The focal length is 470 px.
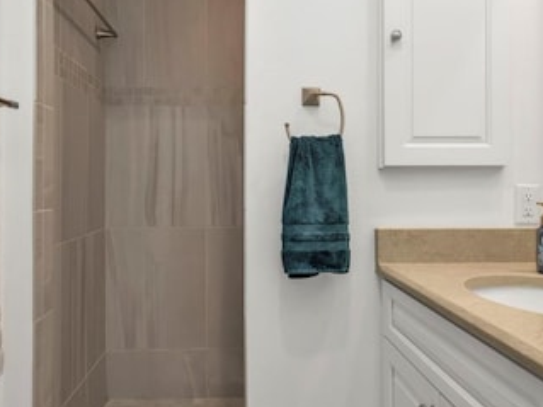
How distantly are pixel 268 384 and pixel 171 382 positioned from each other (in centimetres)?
105

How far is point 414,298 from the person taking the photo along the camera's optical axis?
1201 mm

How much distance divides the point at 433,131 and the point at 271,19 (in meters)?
0.60

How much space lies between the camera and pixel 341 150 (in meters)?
1.37

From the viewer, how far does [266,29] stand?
1410 mm

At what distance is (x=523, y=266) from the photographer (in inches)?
55.8

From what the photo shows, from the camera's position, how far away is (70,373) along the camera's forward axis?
1.80 meters

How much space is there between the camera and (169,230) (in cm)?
232

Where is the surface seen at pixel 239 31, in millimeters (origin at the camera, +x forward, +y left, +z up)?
(2283, 161, 852)

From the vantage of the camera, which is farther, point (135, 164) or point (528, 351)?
point (135, 164)

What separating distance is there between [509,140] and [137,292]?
1747mm

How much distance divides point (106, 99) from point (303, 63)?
4.00 ft

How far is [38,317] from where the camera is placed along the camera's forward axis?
1.42 m

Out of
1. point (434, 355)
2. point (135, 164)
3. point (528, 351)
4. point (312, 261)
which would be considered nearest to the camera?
point (528, 351)

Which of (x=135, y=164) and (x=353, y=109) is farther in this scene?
(x=135, y=164)

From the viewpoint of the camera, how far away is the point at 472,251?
1.47 meters

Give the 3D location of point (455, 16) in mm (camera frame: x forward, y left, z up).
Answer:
(1415, -558, 572)

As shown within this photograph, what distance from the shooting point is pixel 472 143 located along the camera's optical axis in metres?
1.45

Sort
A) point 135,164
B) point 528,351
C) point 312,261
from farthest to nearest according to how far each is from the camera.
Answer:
point 135,164, point 312,261, point 528,351

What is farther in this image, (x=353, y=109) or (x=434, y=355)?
(x=353, y=109)

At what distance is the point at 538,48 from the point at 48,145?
1.58 metres

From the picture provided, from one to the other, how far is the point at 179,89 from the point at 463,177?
54.8 inches

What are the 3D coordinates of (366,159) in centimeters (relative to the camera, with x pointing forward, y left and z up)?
(146, -29, 14)
